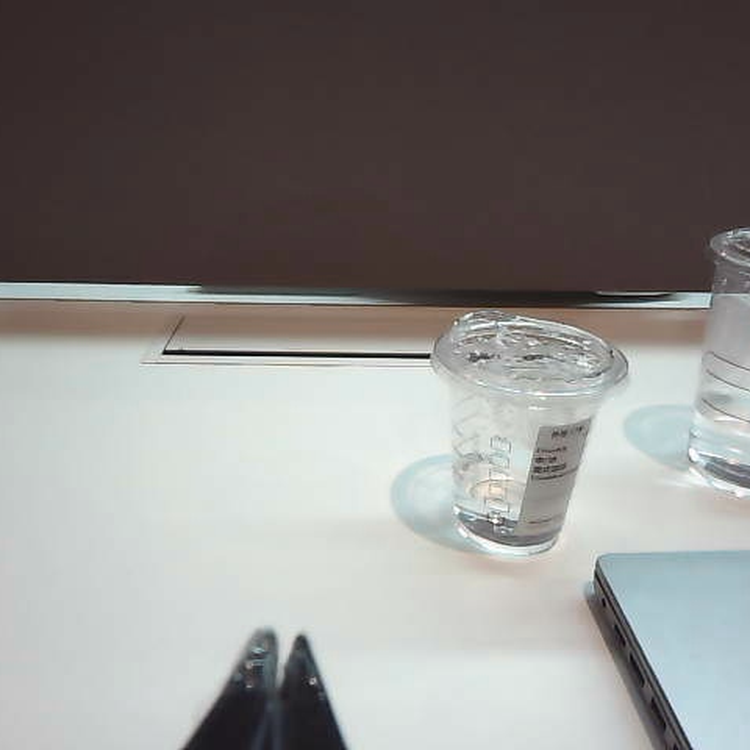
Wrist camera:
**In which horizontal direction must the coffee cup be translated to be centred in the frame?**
Left

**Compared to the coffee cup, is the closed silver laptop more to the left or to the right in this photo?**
Right

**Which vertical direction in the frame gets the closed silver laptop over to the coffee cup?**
Up

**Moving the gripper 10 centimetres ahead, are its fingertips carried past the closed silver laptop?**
No

